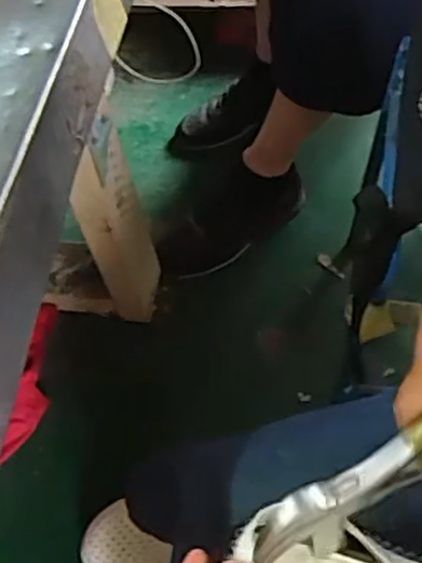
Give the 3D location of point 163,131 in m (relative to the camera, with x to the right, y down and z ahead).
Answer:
(-0.089, -0.280, 1.319)

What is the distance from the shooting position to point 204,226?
1.170 metres

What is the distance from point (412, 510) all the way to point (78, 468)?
71.2 centimetres

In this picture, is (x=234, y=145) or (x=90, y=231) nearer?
(x=90, y=231)

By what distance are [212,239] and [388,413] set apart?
78.4 cm

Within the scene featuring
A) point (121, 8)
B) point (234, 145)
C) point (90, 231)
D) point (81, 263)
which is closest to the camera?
point (121, 8)

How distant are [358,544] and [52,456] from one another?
29.09 inches

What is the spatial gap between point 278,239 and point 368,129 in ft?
0.760

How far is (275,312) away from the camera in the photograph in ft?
3.584

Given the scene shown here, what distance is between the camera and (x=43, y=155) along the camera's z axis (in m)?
0.378

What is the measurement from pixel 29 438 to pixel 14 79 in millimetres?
728

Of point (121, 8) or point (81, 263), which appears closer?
point (121, 8)

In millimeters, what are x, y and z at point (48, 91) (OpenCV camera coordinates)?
(-89, -103, 381)

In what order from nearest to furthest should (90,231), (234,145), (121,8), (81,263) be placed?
(121,8) → (90,231) → (81,263) → (234,145)

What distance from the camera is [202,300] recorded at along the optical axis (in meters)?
1.108

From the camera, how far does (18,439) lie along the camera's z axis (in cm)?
101.7

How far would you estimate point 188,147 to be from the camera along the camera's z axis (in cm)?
126.6

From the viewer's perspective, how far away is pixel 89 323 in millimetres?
1076

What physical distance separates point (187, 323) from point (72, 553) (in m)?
0.361

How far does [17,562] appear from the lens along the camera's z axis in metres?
0.957

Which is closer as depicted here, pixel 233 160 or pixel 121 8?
pixel 121 8

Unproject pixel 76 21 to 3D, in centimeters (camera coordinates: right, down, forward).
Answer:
(-8.0, -15.3, 41.2)

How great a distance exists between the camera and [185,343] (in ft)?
3.531
